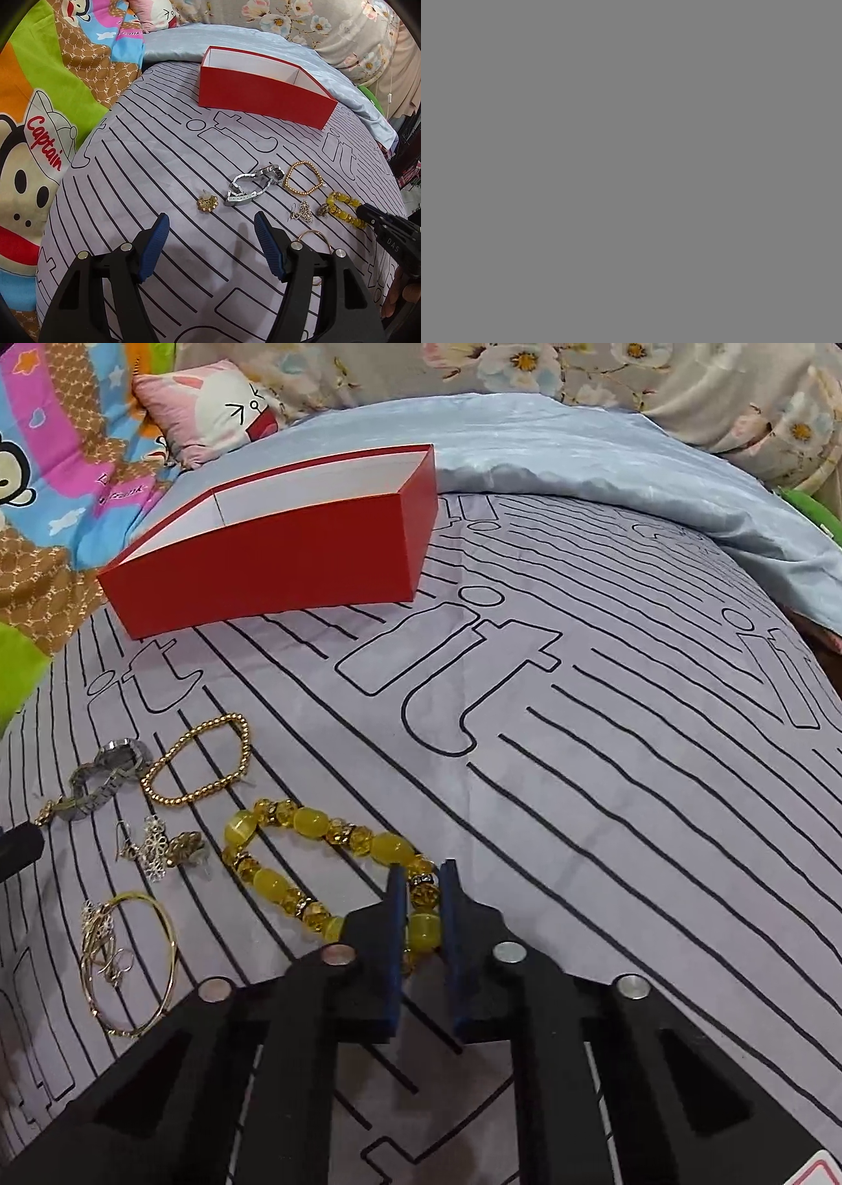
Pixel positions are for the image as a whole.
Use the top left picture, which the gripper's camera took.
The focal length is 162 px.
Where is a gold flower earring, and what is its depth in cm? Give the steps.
Pixel: (206, 203)
Edge pixels: (198, 198), (216, 207)
Size in the image = sqrt((216 - 198)**2 + (207 - 198)**2) = 20 px
Real size ~ 1.9 cm
Depth = focal length * real size / size in the image = 162 * 1.9 / 20 = 15.4 cm
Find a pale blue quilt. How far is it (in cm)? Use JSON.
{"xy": [178, 43], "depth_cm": 37.3}
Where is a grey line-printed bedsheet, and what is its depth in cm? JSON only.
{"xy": [157, 163], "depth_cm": 16.4}
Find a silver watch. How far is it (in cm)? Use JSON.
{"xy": [252, 186], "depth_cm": 16.3}
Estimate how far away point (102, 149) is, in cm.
16.5
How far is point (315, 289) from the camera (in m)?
0.100
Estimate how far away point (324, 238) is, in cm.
13.3
